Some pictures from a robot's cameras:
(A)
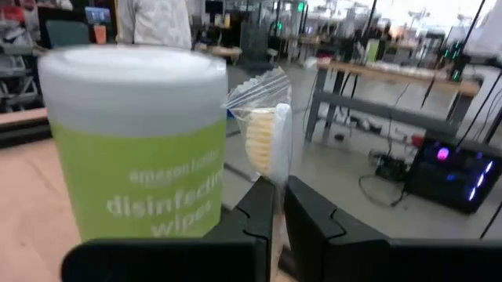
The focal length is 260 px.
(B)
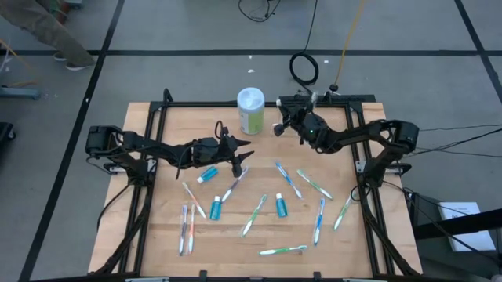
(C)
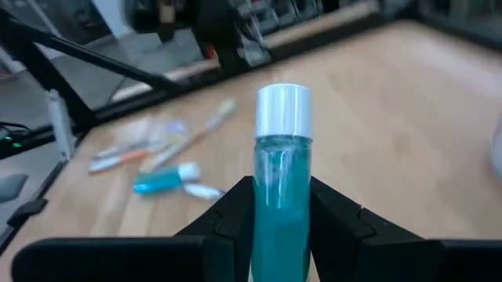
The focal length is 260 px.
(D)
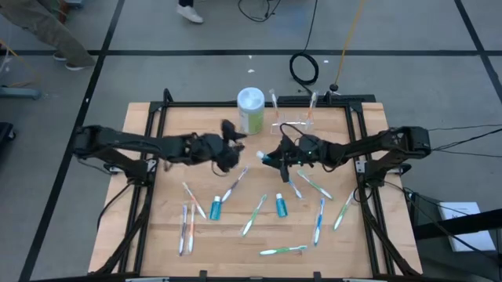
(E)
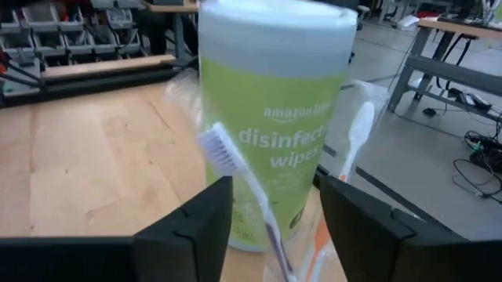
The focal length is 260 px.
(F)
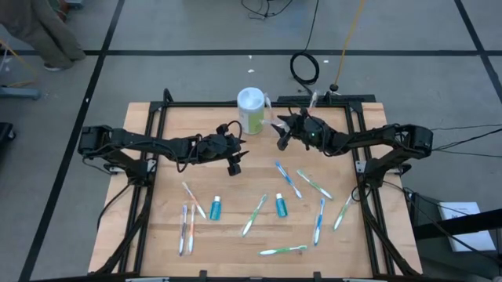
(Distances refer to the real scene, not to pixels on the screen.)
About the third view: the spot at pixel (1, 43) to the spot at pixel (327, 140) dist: 23.2 inches
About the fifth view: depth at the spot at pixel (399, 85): 94.2 inches
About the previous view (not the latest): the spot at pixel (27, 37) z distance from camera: 62.4 inches
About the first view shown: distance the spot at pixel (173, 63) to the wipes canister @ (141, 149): 2.2 inches
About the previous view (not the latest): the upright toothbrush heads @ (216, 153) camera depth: 5.4 inches
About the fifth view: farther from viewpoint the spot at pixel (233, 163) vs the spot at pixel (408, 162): The spot at pixel (408, 162)
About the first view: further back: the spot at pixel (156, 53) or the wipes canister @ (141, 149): The spot at pixel (156, 53)
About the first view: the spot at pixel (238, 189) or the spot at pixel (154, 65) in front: The spot at pixel (154, 65)
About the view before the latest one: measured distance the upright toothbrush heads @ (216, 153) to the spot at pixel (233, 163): 0.4 inches
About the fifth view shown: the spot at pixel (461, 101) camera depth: 85.1 inches
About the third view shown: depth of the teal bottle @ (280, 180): 3.2 inches
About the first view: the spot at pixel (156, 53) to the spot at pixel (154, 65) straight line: 1.7 inches
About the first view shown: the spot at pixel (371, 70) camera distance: 83.8 inches
